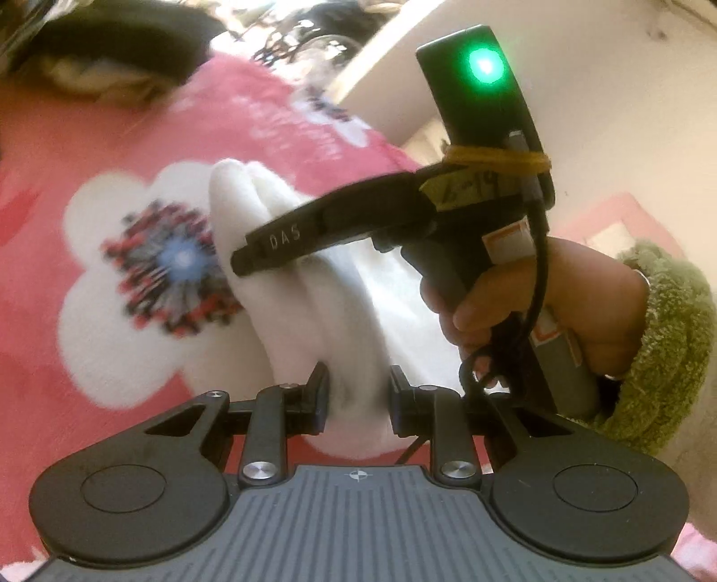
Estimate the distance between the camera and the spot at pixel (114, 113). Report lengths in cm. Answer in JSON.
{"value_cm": 24.3}
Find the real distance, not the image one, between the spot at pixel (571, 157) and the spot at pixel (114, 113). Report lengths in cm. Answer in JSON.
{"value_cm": 165.8}
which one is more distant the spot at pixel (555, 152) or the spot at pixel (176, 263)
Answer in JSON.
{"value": "spot at pixel (555, 152)"}
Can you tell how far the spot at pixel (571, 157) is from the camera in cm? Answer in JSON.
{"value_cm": 124.8}
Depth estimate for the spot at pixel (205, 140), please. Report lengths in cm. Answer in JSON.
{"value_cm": 32.1}
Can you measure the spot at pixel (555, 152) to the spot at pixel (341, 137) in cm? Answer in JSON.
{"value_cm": 128.7}
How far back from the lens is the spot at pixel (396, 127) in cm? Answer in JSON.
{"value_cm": 157.4}
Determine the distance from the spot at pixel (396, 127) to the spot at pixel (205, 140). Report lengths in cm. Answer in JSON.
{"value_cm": 147.5}
